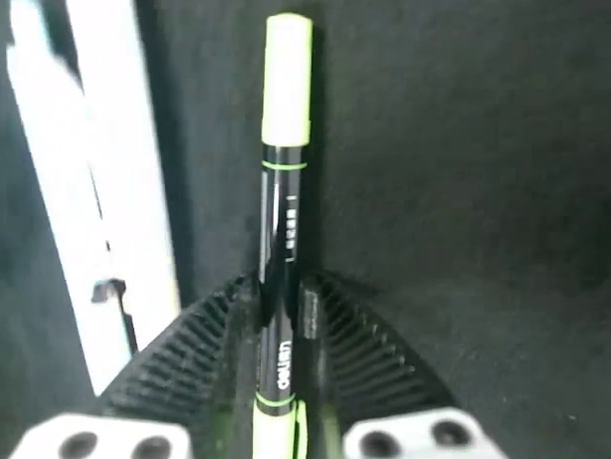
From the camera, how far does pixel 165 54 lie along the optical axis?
0.340 ft

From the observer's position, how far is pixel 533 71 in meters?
0.101

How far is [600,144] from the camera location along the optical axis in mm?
106

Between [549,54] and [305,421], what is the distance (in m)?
0.121

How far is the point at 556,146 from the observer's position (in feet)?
0.350

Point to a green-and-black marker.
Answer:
[287,192]

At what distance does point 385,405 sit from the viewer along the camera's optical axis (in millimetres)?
85

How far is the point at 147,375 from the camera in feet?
0.298

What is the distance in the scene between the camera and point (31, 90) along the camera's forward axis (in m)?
0.100

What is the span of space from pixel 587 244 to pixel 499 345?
37 mm

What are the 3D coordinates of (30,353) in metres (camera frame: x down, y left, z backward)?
(0.037, 0.082, -0.137)

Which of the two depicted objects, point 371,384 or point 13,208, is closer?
point 371,384

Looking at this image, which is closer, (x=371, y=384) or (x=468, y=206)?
(x=371, y=384)

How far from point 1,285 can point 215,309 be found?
0.216 feet

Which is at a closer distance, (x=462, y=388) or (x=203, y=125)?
(x=203, y=125)

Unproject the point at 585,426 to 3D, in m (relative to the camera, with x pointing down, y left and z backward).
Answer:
(0.062, -0.088, -0.137)

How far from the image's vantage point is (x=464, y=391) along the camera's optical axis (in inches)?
5.32
